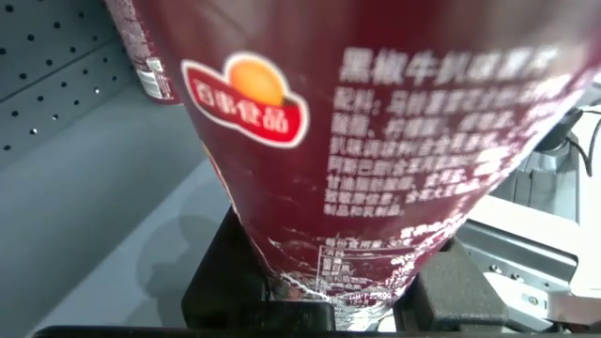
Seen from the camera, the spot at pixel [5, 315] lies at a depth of 21 centimetres.
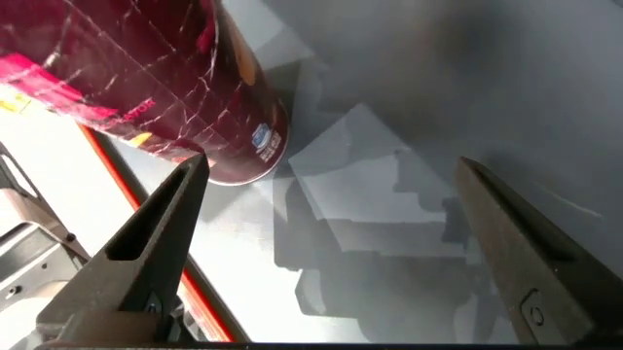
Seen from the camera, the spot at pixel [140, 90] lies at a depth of 8 centimetres.
